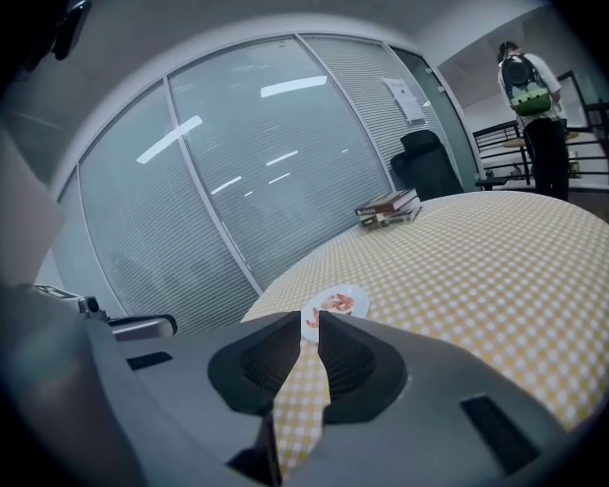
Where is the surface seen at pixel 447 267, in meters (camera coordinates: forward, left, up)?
(0.213, -0.268, -0.047)

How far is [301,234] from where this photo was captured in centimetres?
84.0

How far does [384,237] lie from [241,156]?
806 millimetres

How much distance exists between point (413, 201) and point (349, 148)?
58.7 cm

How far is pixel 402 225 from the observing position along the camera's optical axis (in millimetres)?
469

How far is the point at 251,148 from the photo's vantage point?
28.16 inches

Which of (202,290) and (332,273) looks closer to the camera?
(332,273)

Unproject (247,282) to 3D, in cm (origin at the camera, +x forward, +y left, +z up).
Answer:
(81.8, 32.9, -22.7)

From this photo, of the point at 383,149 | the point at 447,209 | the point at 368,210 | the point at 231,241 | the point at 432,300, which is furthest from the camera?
the point at 383,149

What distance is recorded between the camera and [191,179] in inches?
26.56

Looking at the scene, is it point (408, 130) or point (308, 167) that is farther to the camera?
point (408, 130)

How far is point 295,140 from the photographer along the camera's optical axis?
0.75 m

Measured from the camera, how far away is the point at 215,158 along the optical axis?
0.69m

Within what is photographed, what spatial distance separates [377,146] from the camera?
84.2 centimetres

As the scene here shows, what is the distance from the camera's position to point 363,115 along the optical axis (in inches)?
31.36

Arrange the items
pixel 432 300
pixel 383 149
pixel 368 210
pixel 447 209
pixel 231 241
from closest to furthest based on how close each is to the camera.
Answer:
pixel 432 300 < pixel 447 209 < pixel 368 210 < pixel 231 241 < pixel 383 149

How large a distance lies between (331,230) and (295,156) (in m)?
0.48

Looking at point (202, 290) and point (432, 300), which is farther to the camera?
point (202, 290)

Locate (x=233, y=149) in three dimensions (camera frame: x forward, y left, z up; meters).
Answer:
(0.697, 0.396, 0.519)

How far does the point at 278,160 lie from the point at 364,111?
0.74m

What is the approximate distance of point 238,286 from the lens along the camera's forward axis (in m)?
0.81

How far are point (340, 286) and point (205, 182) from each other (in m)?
0.84

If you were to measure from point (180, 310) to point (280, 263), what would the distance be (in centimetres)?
73.5
